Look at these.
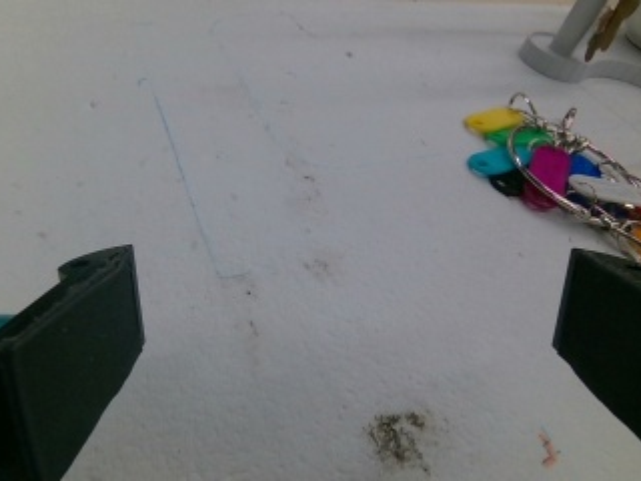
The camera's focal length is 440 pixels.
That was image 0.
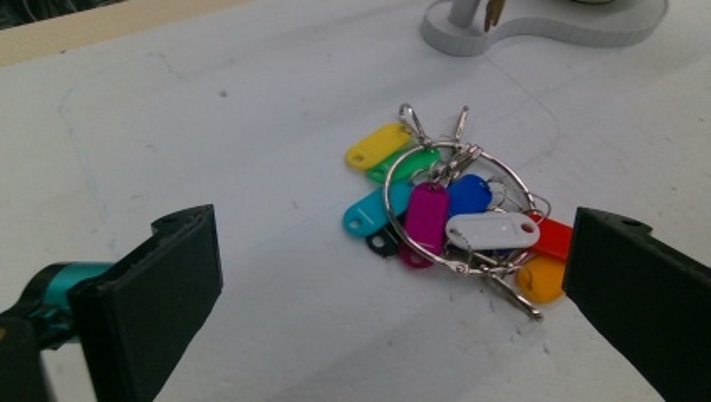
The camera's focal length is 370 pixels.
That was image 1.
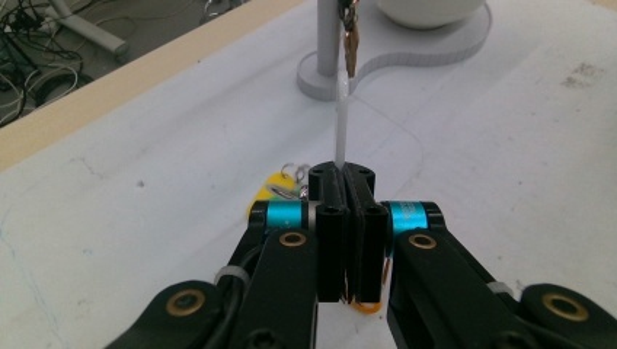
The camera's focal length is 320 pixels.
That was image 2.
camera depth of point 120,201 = 243 mm
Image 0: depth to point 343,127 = 261 mm
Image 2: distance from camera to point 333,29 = 262 mm
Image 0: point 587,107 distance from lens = 349 mm
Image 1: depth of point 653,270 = 71 mm
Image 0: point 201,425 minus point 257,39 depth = -169 mm
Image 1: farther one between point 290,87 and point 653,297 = point 290,87
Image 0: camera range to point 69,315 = 63 mm
